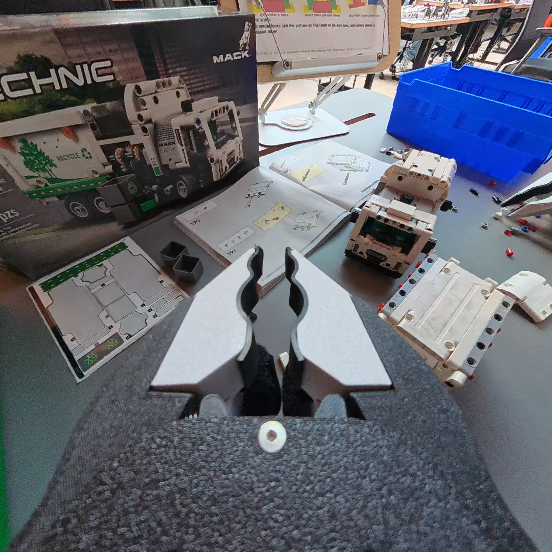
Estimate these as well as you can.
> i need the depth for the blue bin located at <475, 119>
~40.7 cm
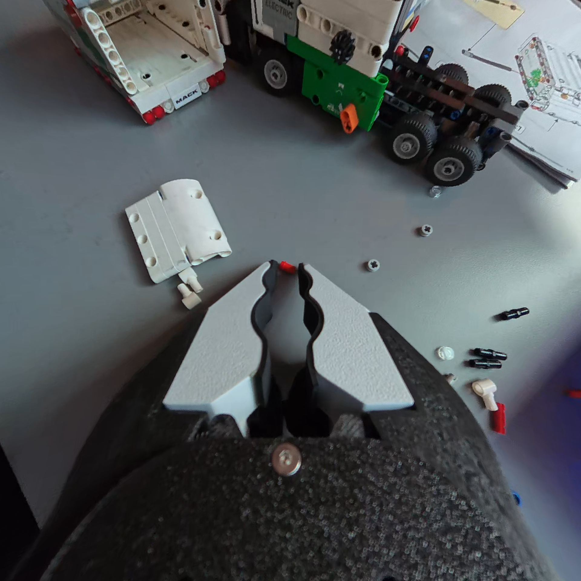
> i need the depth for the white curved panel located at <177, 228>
~14.6 cm
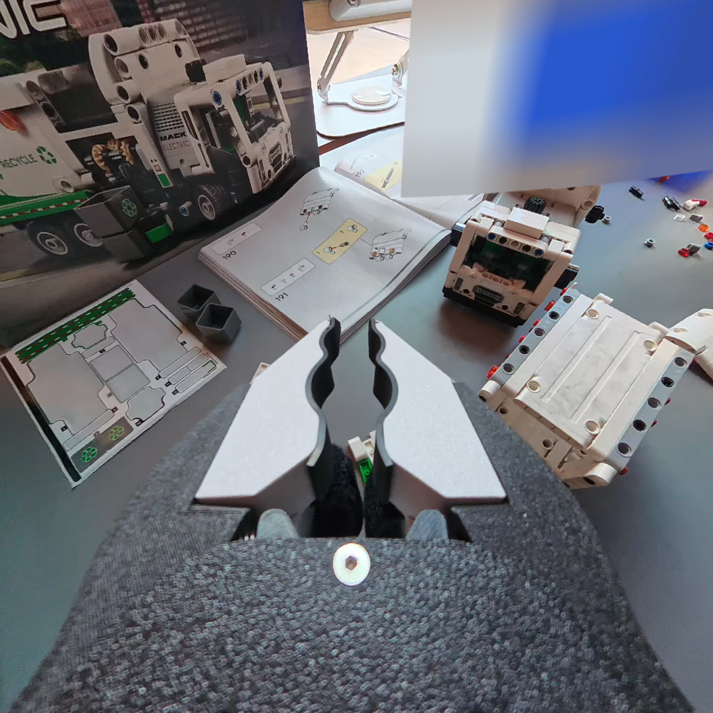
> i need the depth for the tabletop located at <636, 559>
~17.0 cm
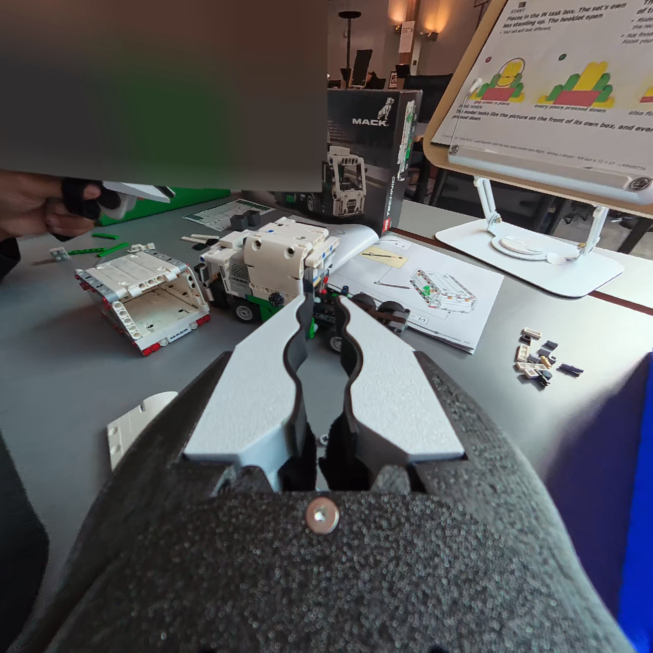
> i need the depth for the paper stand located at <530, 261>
~40.0 cm
